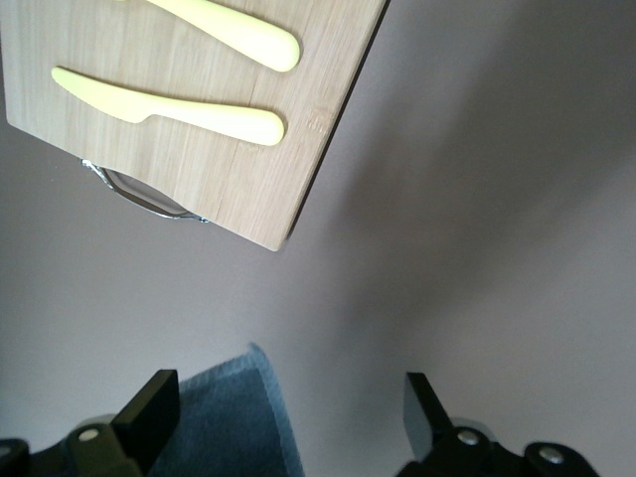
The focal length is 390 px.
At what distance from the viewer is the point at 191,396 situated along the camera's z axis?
152 millimetres

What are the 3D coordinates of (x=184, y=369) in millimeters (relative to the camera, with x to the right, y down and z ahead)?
(-143, 136, 403)

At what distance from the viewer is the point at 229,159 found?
0.268 m

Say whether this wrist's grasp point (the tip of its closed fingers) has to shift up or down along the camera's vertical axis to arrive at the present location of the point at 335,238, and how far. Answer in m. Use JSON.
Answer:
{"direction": "up", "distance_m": 0.061}

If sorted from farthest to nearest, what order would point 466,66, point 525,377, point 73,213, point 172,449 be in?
point 73,213
point 525,377
point 466,66
point 172,449

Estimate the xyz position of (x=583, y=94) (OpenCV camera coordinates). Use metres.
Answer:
(0.149, -0.082, 0.216)

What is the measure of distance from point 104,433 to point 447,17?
0.247 m

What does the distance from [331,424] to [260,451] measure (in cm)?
26.9

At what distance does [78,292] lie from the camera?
388mm

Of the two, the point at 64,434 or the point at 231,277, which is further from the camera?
the point at 64,434

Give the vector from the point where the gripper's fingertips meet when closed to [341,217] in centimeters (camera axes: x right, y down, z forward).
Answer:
(2.6, -7.7, 12.1)

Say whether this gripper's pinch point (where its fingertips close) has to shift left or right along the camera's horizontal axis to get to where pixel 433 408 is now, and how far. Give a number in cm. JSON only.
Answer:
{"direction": "right", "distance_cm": 4.6}

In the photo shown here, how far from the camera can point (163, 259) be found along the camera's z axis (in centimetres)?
34.2

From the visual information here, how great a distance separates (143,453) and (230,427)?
35 millimetres

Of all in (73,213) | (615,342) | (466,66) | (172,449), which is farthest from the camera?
(73,213)

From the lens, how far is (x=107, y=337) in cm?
40.9

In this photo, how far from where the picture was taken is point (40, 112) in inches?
11.32

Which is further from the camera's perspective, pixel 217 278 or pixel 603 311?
pixel 217 278

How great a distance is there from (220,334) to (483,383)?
24.0 centimetres

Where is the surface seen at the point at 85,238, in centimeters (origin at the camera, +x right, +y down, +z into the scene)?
(-21.6, -0.2, 35.2)

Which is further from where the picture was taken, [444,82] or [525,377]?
[525,377]

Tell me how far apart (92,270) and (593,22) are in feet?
1.397

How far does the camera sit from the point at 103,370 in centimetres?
43.7

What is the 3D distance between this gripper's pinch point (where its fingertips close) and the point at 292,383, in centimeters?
22.6

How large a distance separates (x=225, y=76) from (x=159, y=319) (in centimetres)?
24.8

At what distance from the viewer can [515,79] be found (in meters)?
0.220

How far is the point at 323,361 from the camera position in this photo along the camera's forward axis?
13.86 inches
